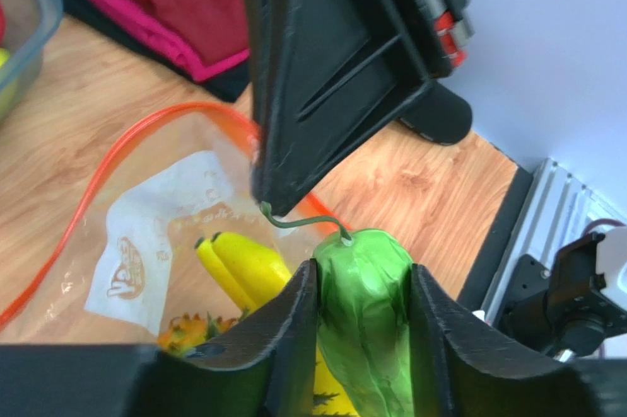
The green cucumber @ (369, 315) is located 0.9 in from the end effector's fingertips.
